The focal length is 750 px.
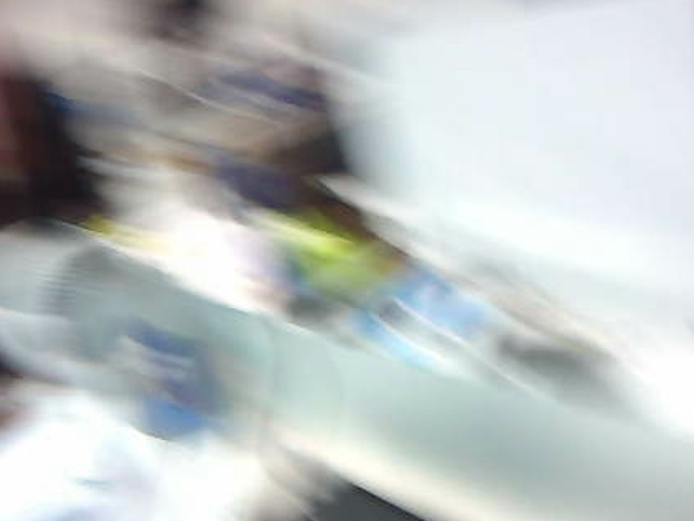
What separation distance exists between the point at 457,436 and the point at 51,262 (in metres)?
0.545

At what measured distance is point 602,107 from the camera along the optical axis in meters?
0.595

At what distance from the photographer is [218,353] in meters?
0.993

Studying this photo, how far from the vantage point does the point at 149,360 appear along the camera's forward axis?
97.0 centimetres

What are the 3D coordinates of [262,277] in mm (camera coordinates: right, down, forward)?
(-128, 26, 1132)

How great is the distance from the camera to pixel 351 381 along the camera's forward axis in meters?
0.773

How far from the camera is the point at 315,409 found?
0.867 metres

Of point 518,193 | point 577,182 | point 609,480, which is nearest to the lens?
point 609,480

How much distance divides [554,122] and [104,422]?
1.967 feet

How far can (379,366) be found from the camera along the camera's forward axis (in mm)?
722

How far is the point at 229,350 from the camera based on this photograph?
964 mm

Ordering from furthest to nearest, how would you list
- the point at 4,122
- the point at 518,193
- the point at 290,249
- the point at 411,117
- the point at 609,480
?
1. the point at 4,122
2. the point at 290,249
3. the point at 411,117
4. the point at 518,193
5. the point at 609,480

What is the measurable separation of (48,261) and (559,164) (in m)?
0.620

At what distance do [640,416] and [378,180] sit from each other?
0.481m

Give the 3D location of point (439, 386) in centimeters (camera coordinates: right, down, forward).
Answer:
(8.2, 11.2, 66.9)

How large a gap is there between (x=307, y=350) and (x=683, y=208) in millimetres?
397

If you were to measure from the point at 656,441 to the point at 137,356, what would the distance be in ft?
2.158

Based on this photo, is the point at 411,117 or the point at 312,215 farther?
the point at 312,215

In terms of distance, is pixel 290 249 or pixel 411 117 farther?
pixel 290 249

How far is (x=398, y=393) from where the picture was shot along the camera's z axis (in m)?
0.721

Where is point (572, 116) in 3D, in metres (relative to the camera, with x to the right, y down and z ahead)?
(0.180, -0.115, 0.623)

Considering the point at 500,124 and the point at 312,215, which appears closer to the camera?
the point at 500,124

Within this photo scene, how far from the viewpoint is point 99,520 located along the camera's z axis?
759 millimetres
